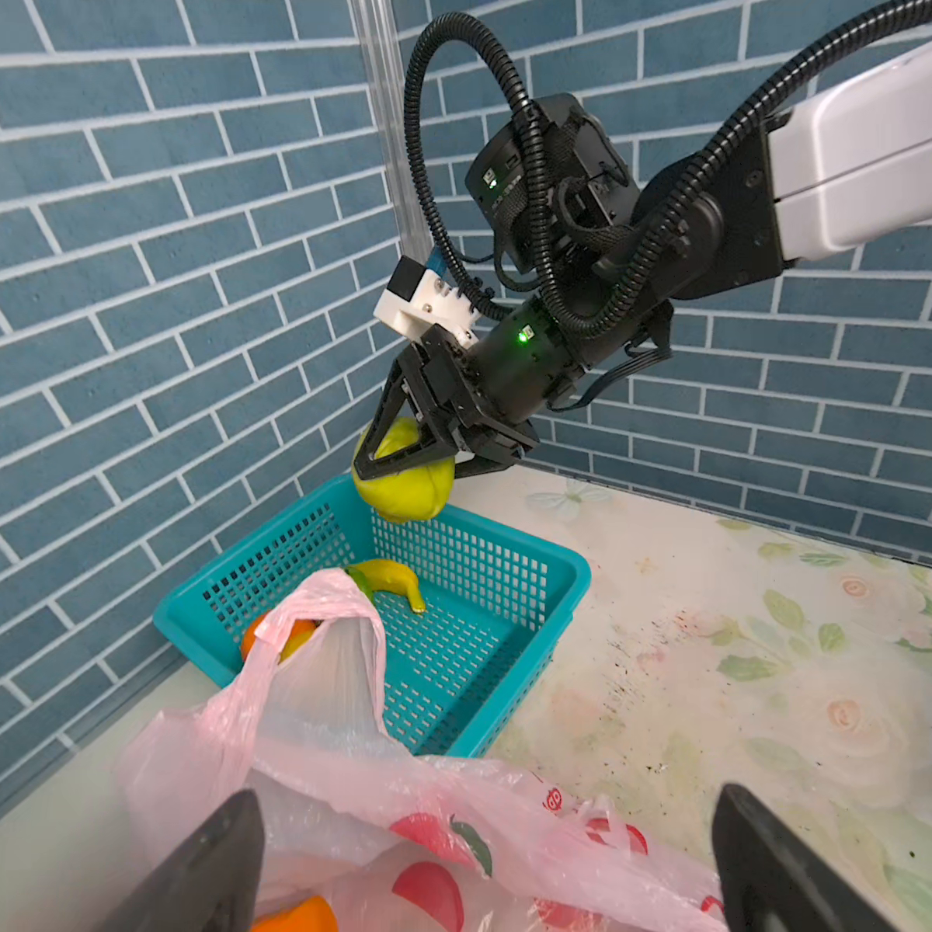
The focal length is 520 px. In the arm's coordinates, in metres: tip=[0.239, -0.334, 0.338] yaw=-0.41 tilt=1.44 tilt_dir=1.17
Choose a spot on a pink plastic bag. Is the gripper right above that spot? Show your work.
Pink plastic bag: at (372, 775)
Spot straight below the gripper: below the image
Gap right in the image: about -0.078 m
Gap up in the image: about 0.112 m
Image right, in the arm's axes = (cos(yaw), sin(yaw)) = (cos(-0.41), sin(-0.41)) = (0.917, -0.399)
Image up, in the arm's axes = (-sin(yaw), cos(yaw)) = (0.399, 0.917)
Move = gap right * image right + gap up * image up = -0.078 * (0.917, -0.399) + 0.112 * (0.399, 0.917) = (-0.027, 0.134) m
New position = tip + move = (0.239, -0.334) + (-0.027, 0.134) = (0.212, -0.200) m
Distance to move = sqrt((-0.027)^2 + 0.134^2) = 0.137 m
Lined up (within 0.02 m)? 0.137 >= 0.02, so no
